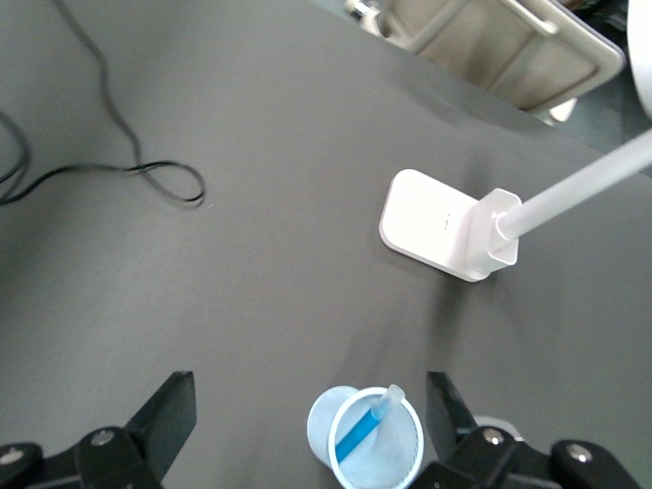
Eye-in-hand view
The distance from the surface at (557, 33) to the surface at (434, 200) is 361 millimeters.
The distance from the camera to the surface at (534, 322) is 552 millimeters.
From where the picture was taken, the surface at (434, 200) is about 544 millimeters away.
The camera sees the surface at (371, 59) at a depth of 608 millimeters.
The surface at (566, 408) lies at a distance from the surface at (567, 187) of about 316 millimeters.
